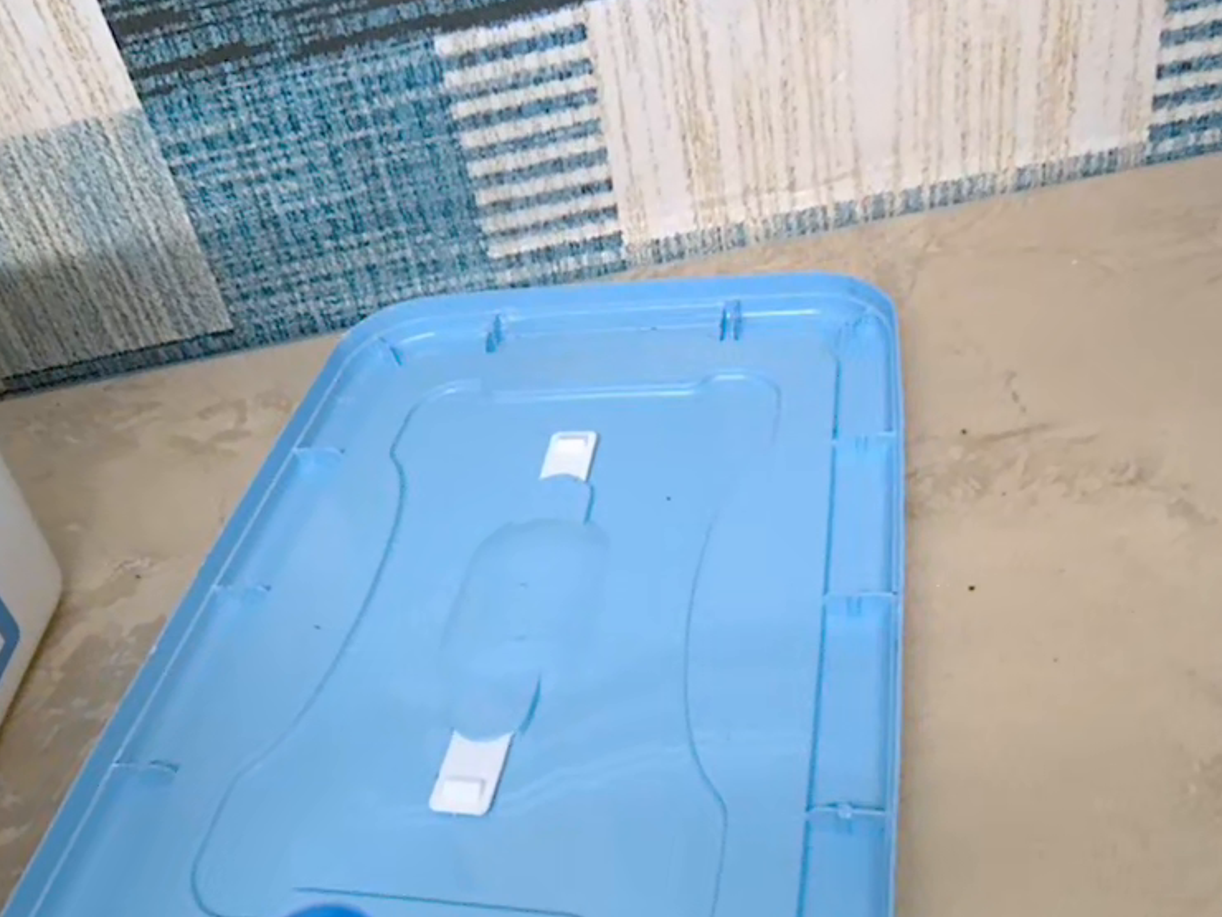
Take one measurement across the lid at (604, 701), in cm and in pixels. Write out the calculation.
Physical span ≈ 25.0 cm
Opposite edges: (150, 658), (895, 730)
Span in the image = √((895 − 150)² + (730 − 658)²) = 748 px
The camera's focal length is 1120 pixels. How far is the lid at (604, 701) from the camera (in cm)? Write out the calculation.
Depth = focal length × physical span / span in the image = 1120 × 25.0 / 748 = 37.4 cm
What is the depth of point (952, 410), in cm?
41.7
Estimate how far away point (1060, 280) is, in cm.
46.2
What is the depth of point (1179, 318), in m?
0.429
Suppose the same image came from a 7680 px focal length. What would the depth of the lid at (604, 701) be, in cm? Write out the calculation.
Depth = focal length × physical span / span in the image = 7680 × 25.0 / 748 = 256.7 cm
